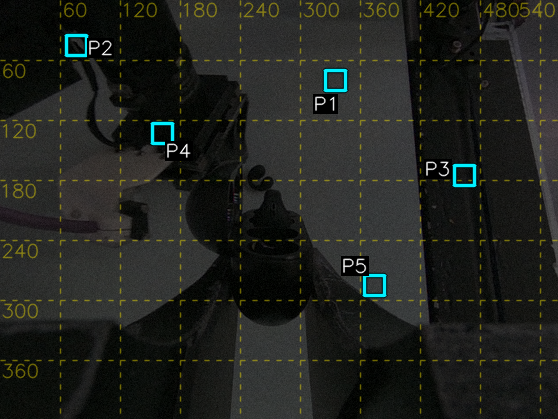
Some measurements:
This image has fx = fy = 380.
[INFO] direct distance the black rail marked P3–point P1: 174 millimetres
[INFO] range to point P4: 265 millimetres
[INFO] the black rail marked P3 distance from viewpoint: 384 millimetres
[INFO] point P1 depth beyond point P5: 83 millimetres
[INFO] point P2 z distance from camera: 212 millimetres
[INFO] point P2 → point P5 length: 293 millimetres
